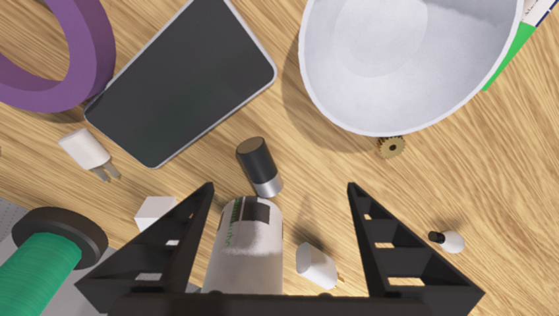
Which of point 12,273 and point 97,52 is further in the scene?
point 12,273

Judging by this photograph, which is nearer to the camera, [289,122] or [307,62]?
[307,62]

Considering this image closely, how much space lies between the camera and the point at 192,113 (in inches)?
8.00

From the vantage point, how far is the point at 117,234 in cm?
30.1

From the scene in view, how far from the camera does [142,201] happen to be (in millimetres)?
269

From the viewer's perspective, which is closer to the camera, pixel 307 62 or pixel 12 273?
pixel 307 62

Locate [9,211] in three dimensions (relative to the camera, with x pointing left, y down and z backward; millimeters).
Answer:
(1304, 260, -1238)

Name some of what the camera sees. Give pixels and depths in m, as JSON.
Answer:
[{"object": "gear", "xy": [391, 145], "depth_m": 0.225}, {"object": "bowl", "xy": [401, 58], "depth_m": 0.182}, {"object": "charger", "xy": [316, 266], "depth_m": 0.280}, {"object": "can", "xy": [247, 249], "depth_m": 0.206}, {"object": "battery", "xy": [260, 166], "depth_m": 0.211}, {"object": "phone", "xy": [182, 82], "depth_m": 0.189}]

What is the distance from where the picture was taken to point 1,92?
0.179 metres

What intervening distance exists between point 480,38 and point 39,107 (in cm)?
29.4

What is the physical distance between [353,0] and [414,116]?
84 millimetres

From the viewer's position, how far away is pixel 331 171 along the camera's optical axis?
245 millimetres

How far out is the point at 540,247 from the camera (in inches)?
12.02

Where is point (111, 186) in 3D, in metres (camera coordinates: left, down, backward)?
(0.170, 0.029, -0.259)

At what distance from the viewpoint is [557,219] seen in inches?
10.94

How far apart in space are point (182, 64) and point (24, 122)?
15.8cm

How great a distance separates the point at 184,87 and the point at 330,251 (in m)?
0.247

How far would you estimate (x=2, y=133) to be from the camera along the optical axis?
0.739 ft
